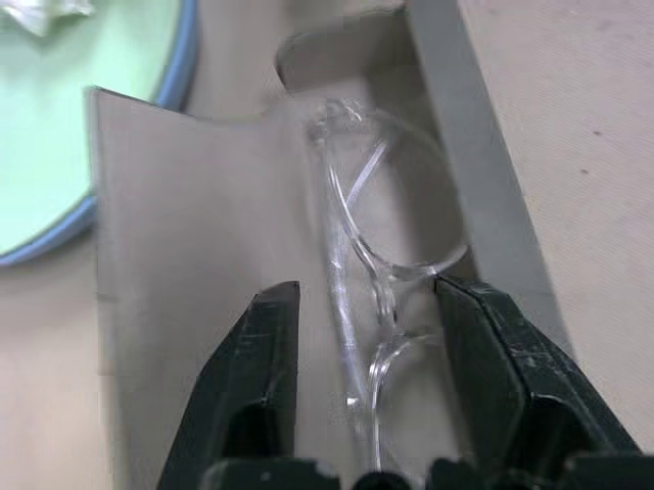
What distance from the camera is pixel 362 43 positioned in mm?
132

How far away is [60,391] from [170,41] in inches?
5.94

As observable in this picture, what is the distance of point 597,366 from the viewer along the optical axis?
0.114m

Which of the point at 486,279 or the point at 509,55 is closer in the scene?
the point at 486,279

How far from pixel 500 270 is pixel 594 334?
0.150 ft

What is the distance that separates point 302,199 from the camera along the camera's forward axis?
5.68 inches

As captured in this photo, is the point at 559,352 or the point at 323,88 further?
the point at 323,88

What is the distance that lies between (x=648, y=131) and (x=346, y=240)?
98 mm

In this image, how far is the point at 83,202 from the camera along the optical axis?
150mm

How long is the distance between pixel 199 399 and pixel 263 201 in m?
0.094

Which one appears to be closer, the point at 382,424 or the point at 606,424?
the point at 606,424

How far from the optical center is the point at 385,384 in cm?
12.4

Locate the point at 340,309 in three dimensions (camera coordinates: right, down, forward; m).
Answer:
(0.005, 0.020, 0.131)

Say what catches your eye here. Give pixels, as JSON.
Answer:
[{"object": "clear-framed glasses", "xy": [381, 255]}]

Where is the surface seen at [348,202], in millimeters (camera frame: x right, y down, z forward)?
(8, -15, 136)

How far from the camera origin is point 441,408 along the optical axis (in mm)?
120

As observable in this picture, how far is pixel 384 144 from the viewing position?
13.7cm

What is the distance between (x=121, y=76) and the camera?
170 millimetres
